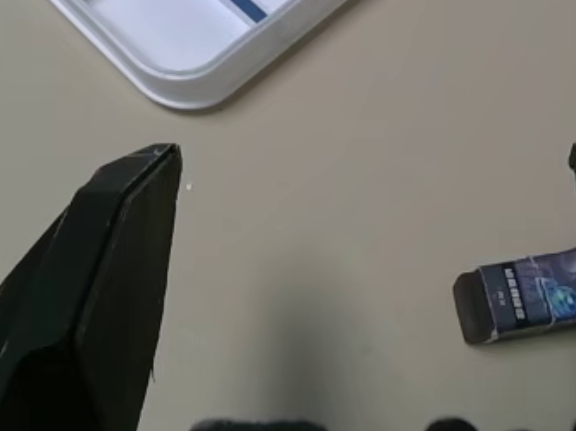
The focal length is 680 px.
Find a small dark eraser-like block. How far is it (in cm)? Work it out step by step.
Position in the image: (533, 293)
Opposite edges: (517, 259), (532, 333)
Apparent size = sqrt((532 - 517)**2 + (333 - 259)**2) = 76 px
Real size ~ 1.7 cm
Depth = focal length * real size / apparent size = 680 * 1.7 / 76 = 15.2 cm
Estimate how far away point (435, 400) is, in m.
0.153
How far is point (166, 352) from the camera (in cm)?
16.1
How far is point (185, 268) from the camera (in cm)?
17.0
